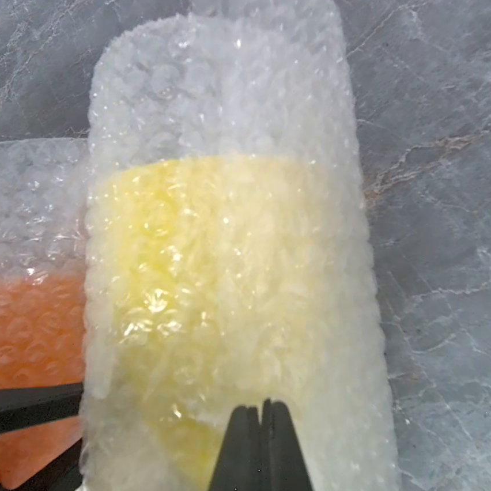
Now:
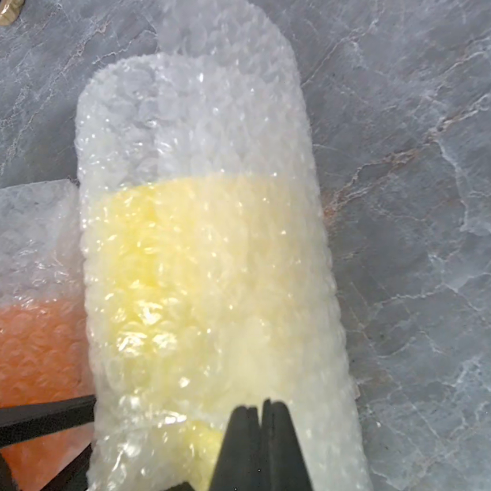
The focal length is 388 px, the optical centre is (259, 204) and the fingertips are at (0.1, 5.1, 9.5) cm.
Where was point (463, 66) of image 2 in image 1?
out of view
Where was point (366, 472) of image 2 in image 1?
[398, 472]
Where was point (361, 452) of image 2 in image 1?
[390, 449]
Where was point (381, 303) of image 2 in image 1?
[421, 296]
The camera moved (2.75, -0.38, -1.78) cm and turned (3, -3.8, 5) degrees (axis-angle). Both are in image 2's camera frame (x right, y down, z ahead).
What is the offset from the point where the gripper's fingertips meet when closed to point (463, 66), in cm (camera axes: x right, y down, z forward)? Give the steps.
Same point in image 1: out of view, so can't triangulate
Estimated depth ≈ 17.4 cm
Right of the camera ≈ 9.2 cm
Down from the camera ≈ -5.8 cm
Offset = (right, down, depth) - fingertips = (9.2, -5.8, 17.4) - (0.1, 5.1, 9.5) = (9.1, -10.9, 7.9) cm
Between the fingers? no
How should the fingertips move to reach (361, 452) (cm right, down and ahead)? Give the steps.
Same point in image 1: (390, 449)
Lens distortion: small
Corrected for the turn = (390, 449) rotated by (-3, 3.8, -5) degrees = (448, 471)
Disparity in x = 448 - 361 = 87 px
Pixels from centre = 448 - 259 = 189 px
Depth = (focal length × move right - pixels from centre × move ahead) / disparity = (388 × 2.75 - 189 × (-1.78)) / 87 = (1067 - (-336.42)) / 87 = 1403.42 / 87 = 16.1 cm
Right of the camera ≈ 4.3 cm
Down from the camera ≈ 9.6 cm
Offset = (right, down, depth) - fingertips = (4.3, 9.6, 16.1) - (0.1, 5.1, 9.5) = (4.2, 4.5, 6.6) cm
Between the fingers? no
